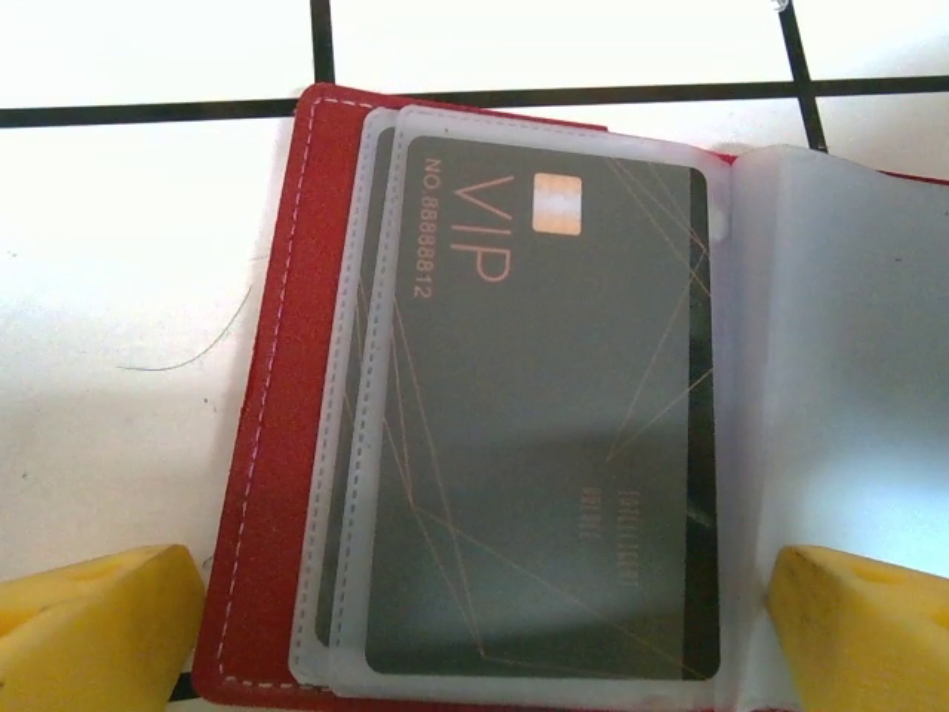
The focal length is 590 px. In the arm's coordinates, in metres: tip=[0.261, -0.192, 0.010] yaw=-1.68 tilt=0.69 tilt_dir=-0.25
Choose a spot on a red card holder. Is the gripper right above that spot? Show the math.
Red card holder: at (242, 653)
Going straight down, the gripper lands at: (480, 573)
Error right in the picture ≈ -0.035 m
Error up in the picture ≈ -0.011 m
Picture right, in the arm's axes = (cos(yaw), sin(yaw)) = (cos(-1.68), sin(-1.68)) = (-0.109, -0.994)
Picture up, in the arm's axes = (-sin(yaw), cos(yaw)) = (0.994, -0.109)
Move = error right × picture right + error up × picture up = -0.035 × (-0.109, -0.994) + (-0.011) × (0.994, -0.109) = (-0.007, 0.036) m
New position = tip + move = (0.261, -0.192) + (-0.007, 0.036) = (0.254, -0.156) m
Length of the move = √((-0.007)² + 0.036²) = 0.037 m
Lined up (within 0.02 m)? 0.037 ≥ 0.02, so no
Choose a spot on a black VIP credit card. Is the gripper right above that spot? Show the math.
Black VIP credit card: at (544, 545)
Going straight down, the gripper lands at: (480, 573)
Error right in the picture ≈ 0.010 m
Error up in the picture ≈ 0.005 m
Picture right, in the arm's axes = (cos(yaw), sin(yaw)) = (cos(-1.68), sin(-1.68)) = (-0.109, -0.994)
Picture up, in the arm's axes = (-sin(yaw), cos(yaw)) = (0.994, -0.109)
Move = error right × picture right + error up × picture up = 0.010 × (-0.109, -0.994) + 0.005 × (0.994, -0.109) = (0.004, -0.010) m
New position = tip + move = (0.261, -0.192) + (0.004, -0.010) = (0.265, -0.202) m
Length of the move = √(0.004² + (-0.010)²) = 0.011 m
Lined up (within 0.02 m)? 0.011 < 0.02, so yes
